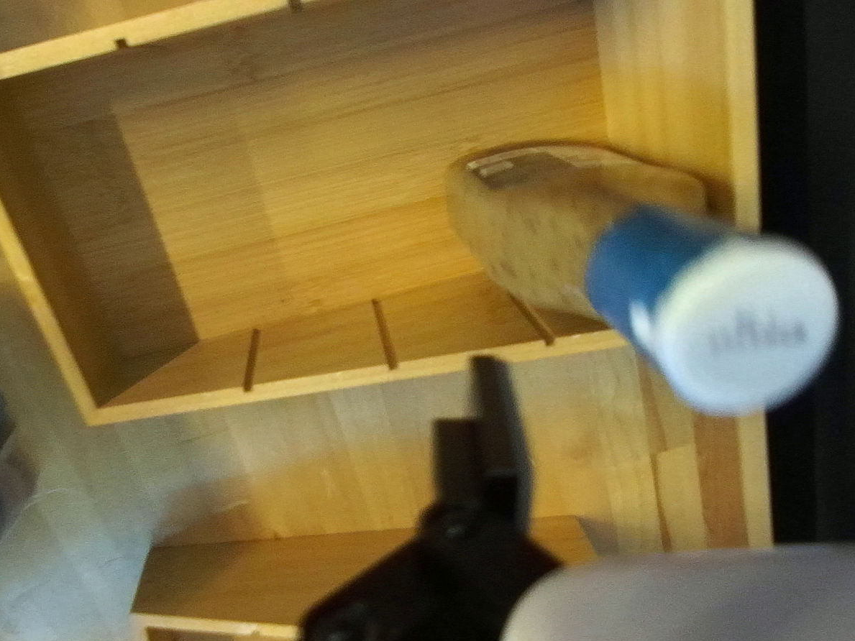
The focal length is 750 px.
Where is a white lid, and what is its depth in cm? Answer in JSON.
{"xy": [738, 327], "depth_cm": 17.2}
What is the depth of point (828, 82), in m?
0.542
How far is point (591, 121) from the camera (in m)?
0.353
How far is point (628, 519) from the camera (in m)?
0.462
